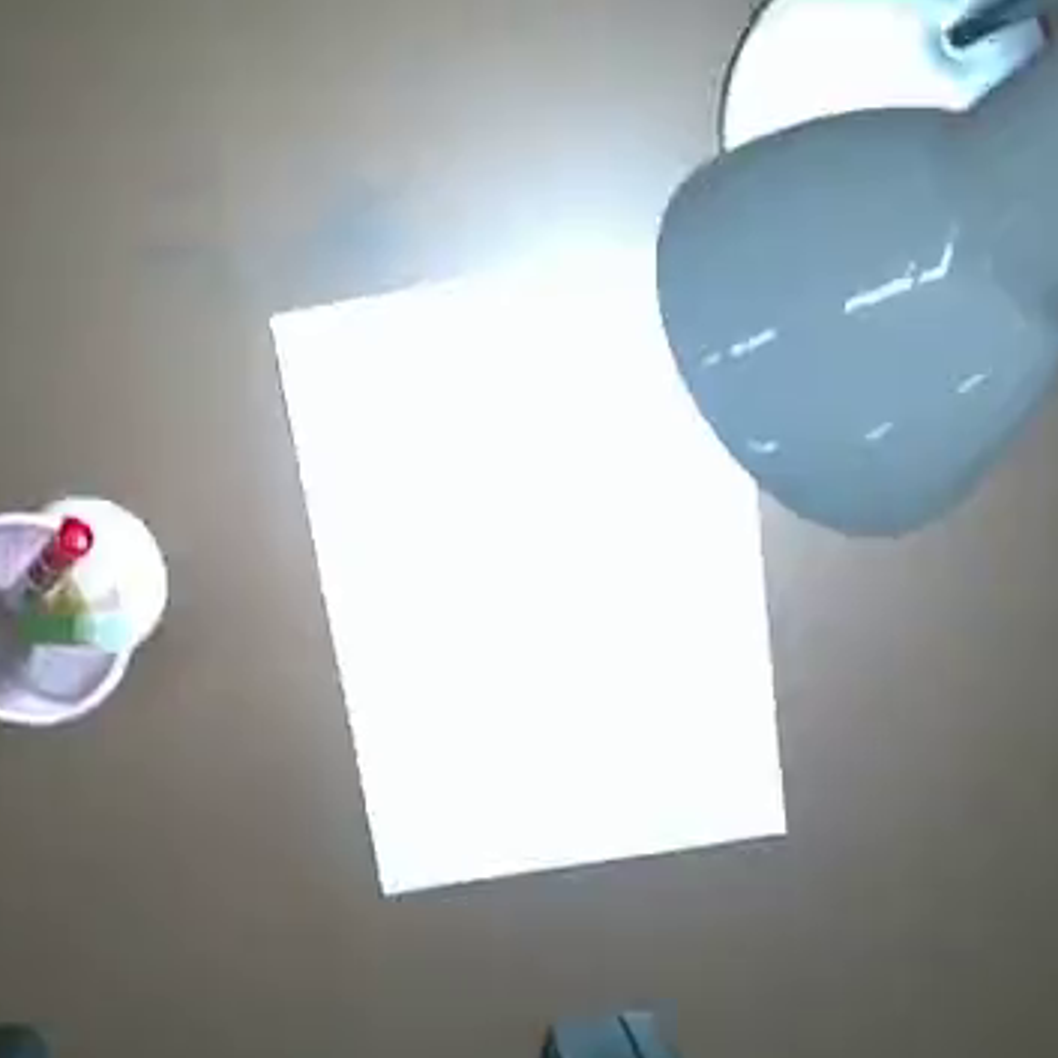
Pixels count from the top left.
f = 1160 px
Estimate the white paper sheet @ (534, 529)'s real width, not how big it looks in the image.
Approximately 21.1 cm.
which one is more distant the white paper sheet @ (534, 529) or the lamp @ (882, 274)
the white paper sheet
